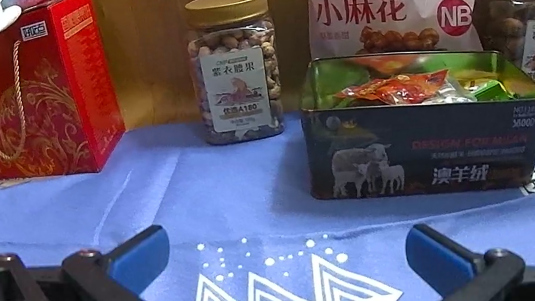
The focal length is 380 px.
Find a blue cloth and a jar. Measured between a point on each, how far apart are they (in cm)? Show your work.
Blue cloth: at (261, 258), depth ≈ 26.1 cm
Jar: at (230, 49), depth ≈ 37.6 cm
Gap in the image plane ≈ 18.2 cm
Depth gap = 37.6 - 26.1 = 11.5 cm
Straight-line distance = sqrt(gap in the image plane^2 + depth gap^2) = sqrt(18.2^2 + 11.5^2) = 21.5 cm
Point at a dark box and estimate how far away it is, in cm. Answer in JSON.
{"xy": [439, 147], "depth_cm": 28.1}
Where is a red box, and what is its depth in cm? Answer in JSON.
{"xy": [72, 127], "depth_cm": 36.1}
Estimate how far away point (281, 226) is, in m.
0.29
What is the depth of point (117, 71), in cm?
46.6
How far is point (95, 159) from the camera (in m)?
0.38
